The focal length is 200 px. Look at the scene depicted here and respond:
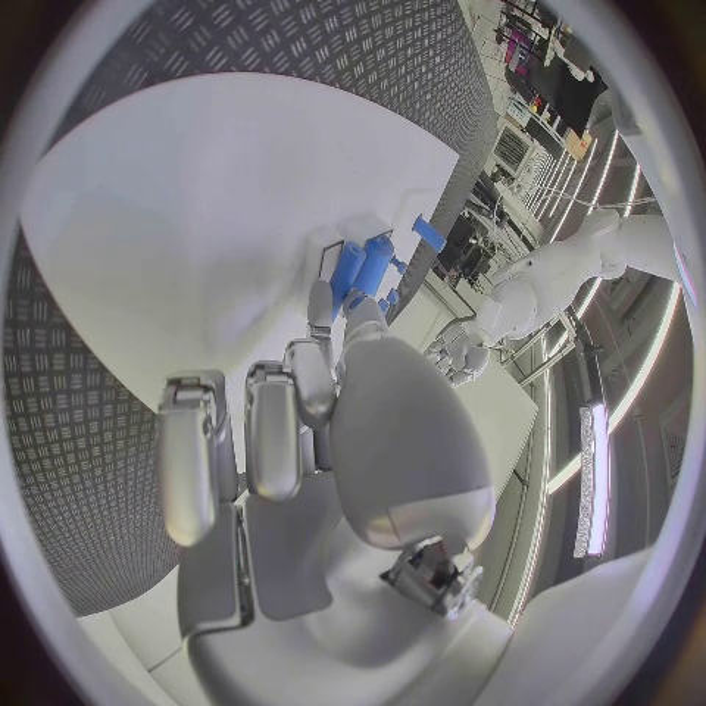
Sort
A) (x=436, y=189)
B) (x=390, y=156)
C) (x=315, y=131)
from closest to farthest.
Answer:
(x=315, y=131), (x=390, y=156), (x=436, y=189)

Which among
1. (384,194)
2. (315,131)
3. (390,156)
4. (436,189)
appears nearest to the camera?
(315,131)

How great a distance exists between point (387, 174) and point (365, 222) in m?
0.037

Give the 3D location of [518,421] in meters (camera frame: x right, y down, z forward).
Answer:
(1.104, 0.354, 0.957)

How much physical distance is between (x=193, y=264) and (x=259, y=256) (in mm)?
33

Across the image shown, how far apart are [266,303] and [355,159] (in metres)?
0.087

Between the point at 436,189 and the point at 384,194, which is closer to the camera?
the point at 384,194

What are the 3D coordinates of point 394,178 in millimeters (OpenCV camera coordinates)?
(40, -114, 136)

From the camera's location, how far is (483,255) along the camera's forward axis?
1.580 m

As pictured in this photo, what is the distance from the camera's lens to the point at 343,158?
0.088 m

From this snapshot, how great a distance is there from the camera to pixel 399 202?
0.165 m

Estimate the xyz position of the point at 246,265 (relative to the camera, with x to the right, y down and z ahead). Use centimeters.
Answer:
(-4.8, -3.3, 8.5)

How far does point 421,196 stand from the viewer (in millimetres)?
195

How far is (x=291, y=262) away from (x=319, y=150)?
0.052 m

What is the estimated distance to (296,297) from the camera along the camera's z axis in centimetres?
13.4

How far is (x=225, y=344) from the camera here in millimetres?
102

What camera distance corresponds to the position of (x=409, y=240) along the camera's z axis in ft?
0.827

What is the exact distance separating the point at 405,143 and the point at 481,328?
29.0 centimetres

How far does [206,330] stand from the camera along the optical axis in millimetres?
85

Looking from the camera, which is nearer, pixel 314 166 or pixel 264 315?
pixel 314 166

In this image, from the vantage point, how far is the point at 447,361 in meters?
0.340

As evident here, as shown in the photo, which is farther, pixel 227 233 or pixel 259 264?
pixel 259 264

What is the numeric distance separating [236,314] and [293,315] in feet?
0.171
